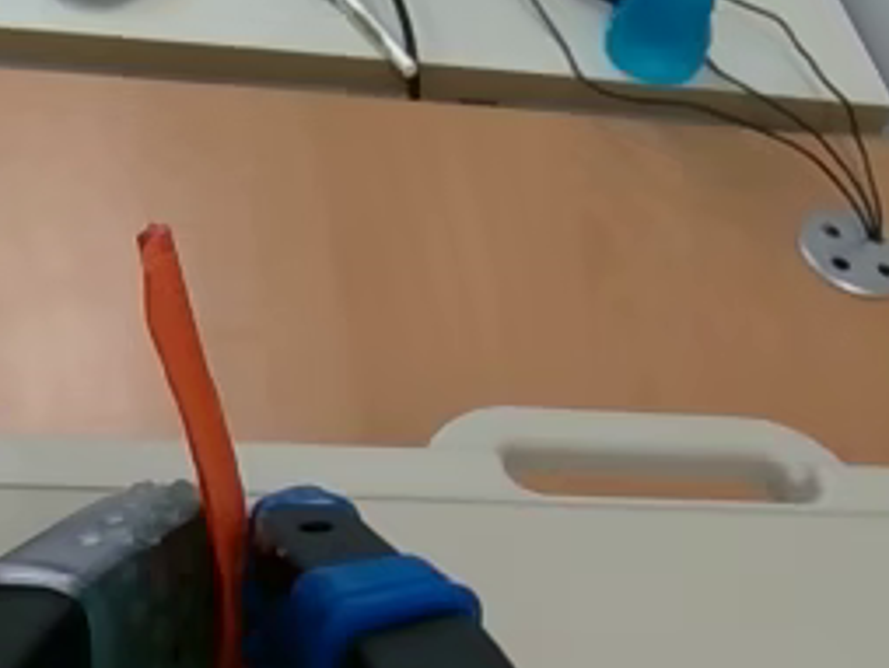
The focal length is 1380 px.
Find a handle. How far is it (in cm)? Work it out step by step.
Position in the image: (537, 438)
Edges: (439, 430), (840, 467)
Size in pixels = sqrt((840 - 439)**2 + (467 - 430)**2) = 403 px
True size ~ 12.7 cm
Depth = focal length * true size / size in pixels = 1380 * 12.7 / 403 = 43.5 cm
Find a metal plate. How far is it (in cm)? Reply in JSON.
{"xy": [862, 264], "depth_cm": 83.5}
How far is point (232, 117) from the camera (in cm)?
81.9
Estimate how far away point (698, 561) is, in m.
0.397
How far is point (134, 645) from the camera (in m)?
0.110
